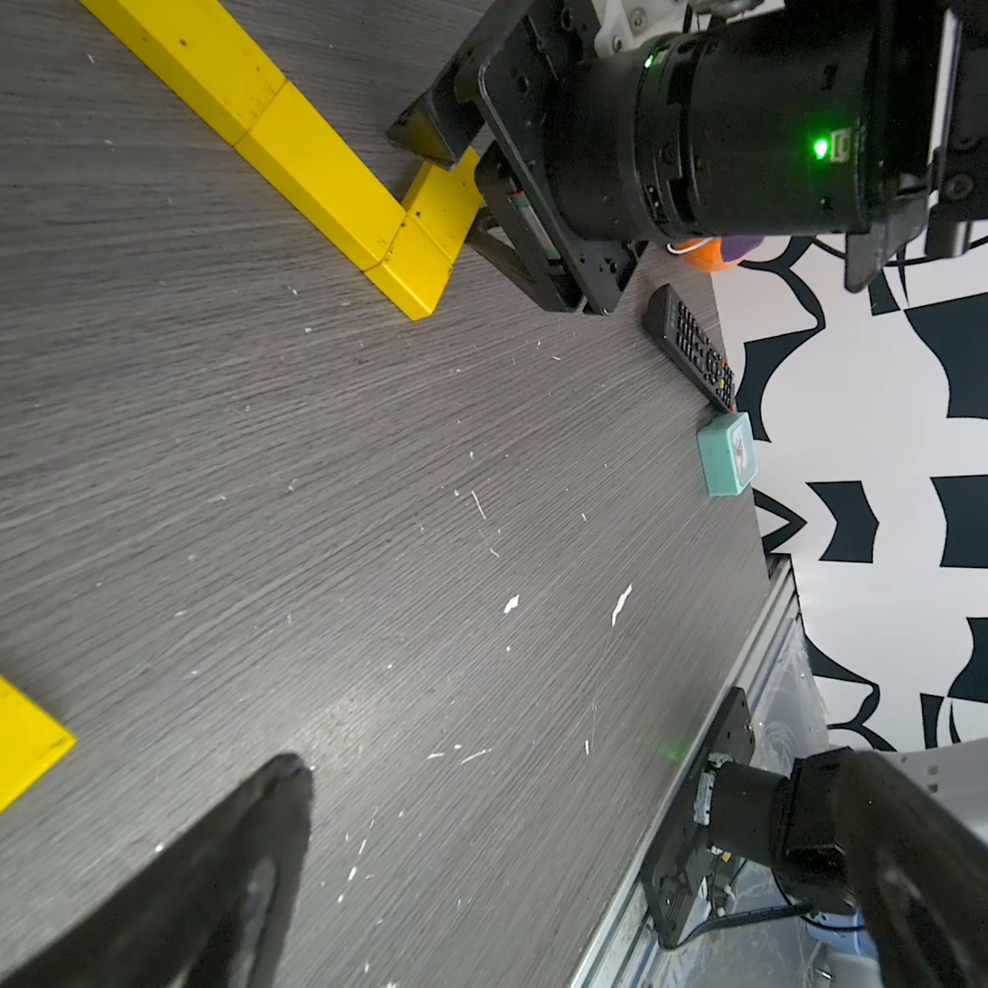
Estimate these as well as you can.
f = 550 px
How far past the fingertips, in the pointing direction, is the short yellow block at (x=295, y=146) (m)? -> 0.178 metres.
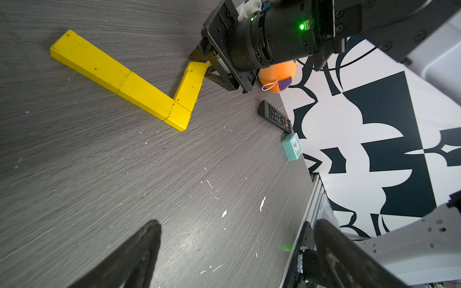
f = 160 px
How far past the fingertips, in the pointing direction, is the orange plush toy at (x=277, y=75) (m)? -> 0.336 metres.
